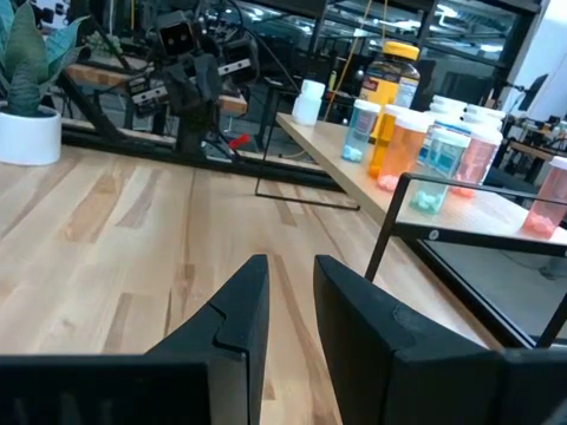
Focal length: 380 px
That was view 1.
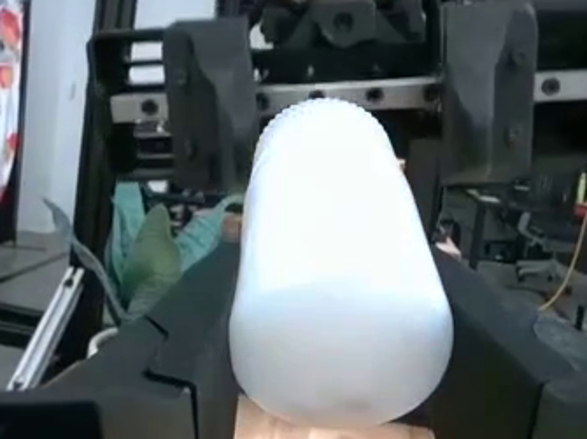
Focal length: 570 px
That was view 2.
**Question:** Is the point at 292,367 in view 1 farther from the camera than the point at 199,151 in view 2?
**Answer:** Yes

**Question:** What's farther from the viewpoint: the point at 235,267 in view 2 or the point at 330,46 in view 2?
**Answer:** point at 330,46 in view 2

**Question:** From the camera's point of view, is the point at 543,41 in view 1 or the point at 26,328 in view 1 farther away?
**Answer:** point at 543,41 in view 1

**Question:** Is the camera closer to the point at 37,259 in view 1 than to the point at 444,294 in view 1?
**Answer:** Yes

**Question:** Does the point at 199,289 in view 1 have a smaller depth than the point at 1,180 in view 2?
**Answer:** Yes

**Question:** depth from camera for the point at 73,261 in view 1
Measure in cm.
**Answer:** 37.8

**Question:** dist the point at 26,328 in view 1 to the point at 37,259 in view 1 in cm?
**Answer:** 10.2

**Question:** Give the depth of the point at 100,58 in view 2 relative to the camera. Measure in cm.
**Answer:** 19.3

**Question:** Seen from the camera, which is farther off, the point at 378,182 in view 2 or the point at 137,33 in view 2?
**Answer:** point at 137,33 in view 2

